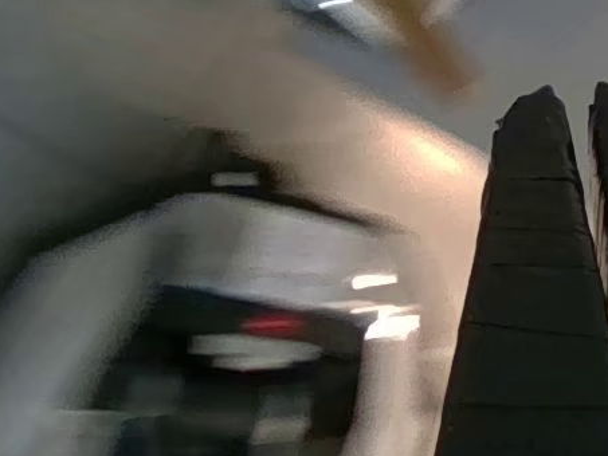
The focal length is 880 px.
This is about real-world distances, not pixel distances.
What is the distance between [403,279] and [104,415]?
1.093 ft

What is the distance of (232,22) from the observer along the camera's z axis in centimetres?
107.1

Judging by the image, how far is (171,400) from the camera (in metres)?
1.005

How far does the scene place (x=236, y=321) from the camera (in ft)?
3.119

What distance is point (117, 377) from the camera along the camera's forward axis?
967 millimetres

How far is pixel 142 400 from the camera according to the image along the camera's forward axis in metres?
0.990

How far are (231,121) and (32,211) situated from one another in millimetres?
245

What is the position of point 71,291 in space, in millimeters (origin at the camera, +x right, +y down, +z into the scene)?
(-209, 57, 899)

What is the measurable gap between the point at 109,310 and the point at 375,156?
0.435 metres

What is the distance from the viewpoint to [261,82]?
1113 mm

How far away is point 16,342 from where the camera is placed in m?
0.911

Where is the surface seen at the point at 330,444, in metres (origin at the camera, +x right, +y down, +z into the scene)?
(0.037, 0.254, 1.078)

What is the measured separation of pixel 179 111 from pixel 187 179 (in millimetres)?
224

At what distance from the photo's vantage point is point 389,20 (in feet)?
1.741

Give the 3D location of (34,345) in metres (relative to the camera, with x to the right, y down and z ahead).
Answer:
(-0.243, 0.107, 0.911)

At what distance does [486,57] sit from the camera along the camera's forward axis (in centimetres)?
60.0

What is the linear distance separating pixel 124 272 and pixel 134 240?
0.111 feet

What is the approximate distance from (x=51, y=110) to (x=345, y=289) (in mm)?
395
